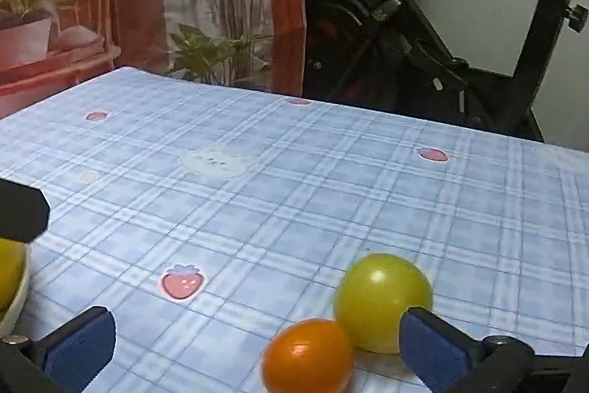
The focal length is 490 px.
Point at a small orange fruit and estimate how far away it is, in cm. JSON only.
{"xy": [307, 366], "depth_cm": 17.7}
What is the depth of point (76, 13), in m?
0.883
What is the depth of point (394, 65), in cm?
113.7
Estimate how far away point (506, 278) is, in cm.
25.3
